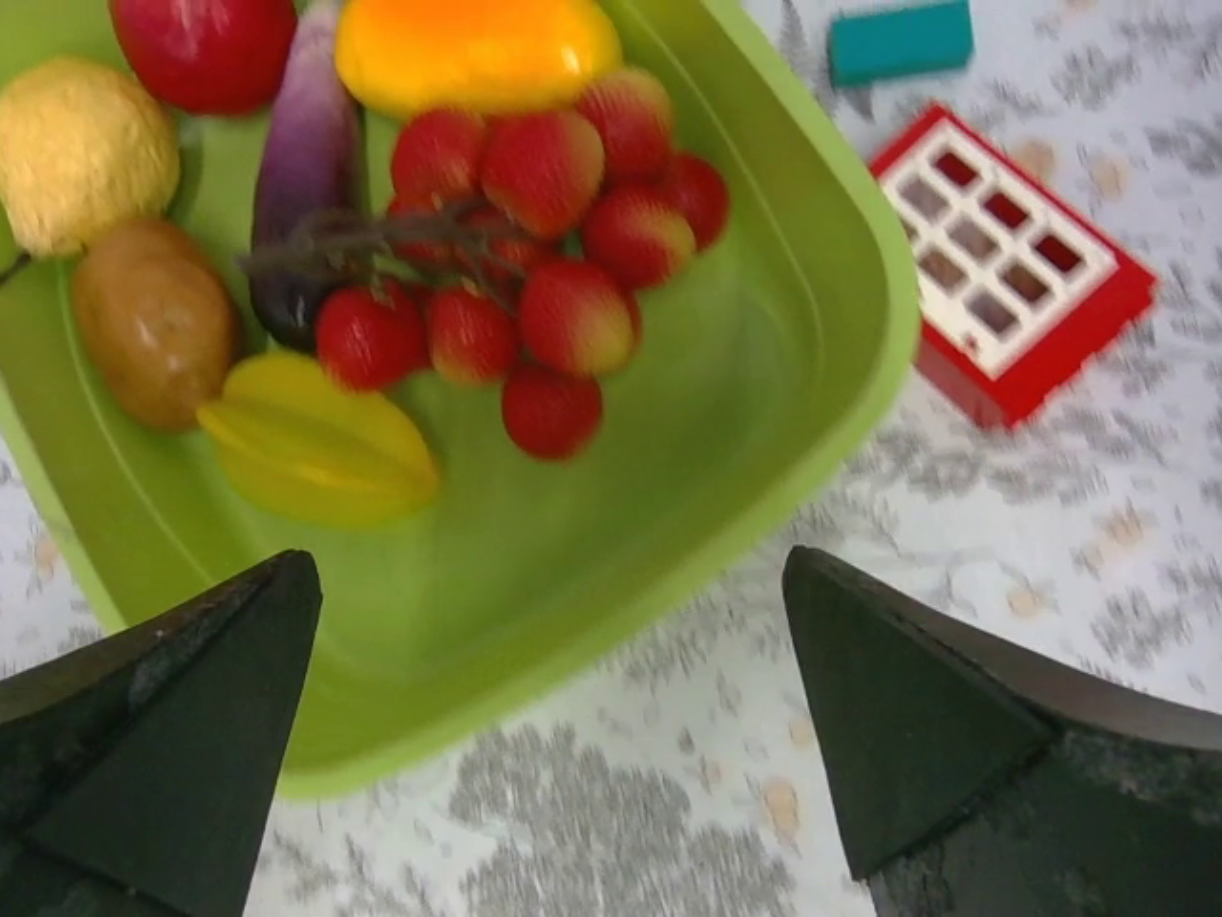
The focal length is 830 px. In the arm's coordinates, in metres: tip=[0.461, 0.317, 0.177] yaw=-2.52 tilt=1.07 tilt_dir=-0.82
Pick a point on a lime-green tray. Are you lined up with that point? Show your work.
Lime-green tray: at (503, 587)
Spot straight below the gripper: (629, 589)
Offset right in the image ≈ -0.059 m
Offset up in the image ≈ 0.004 m
Image right, in the arm's axes = (cos(yaw), sin(yaw)) = (cos(-2.52), sin(-2.52)) = (-0.813, -0.582)
Image up, in the arm's axes = (-sin(yaw), cos(yaw)) = (0.582, -0.813)
Move = offset right × image right + offset up × image up = -0.059 × (-0.813, -0.582) + 0.004 × (0.582, -0.813) = (0.050, 0.031) m
Target = tip + move = (0.461, 0.317) + (0.050, 0.031) = (0.511, 0.348) m
Distance to move = √(0.050² + 0.031²) = 0.059 m
Lined up (within 0.02 m)? 0.059 ≥ 0.02, so no
